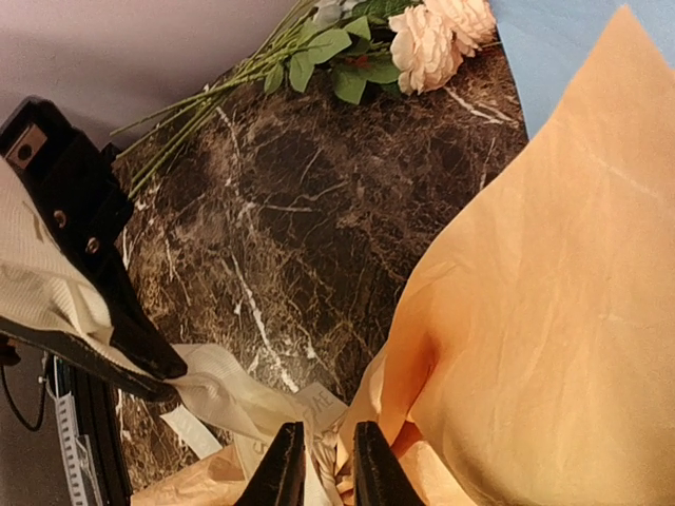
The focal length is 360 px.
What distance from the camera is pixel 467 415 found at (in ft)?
0.283

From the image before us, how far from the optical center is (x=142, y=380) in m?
0.081

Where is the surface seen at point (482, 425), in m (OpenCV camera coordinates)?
(0.038, 0.042, 0.077)

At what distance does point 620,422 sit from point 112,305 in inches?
4.19

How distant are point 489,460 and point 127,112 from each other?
0.559 meters

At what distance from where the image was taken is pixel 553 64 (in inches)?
8.43

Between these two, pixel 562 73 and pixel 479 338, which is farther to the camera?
pixel 562 73

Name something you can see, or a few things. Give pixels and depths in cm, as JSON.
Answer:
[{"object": "ribbon", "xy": [227, 395], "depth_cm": 10.6}]

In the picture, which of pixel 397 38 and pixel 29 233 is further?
pixel 397 38

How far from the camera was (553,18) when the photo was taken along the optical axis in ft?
0.735

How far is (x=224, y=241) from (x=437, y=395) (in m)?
0.234

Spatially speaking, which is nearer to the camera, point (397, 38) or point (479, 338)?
point (479, 338)

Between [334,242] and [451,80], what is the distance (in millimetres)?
170

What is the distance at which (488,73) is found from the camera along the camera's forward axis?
0.257m

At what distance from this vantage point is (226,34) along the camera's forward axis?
402 millimetres

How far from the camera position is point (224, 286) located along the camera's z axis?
0.930 ft

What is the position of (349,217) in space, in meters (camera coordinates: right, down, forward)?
(0.016, -0.026, 0.260)

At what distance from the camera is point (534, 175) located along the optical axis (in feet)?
0.219
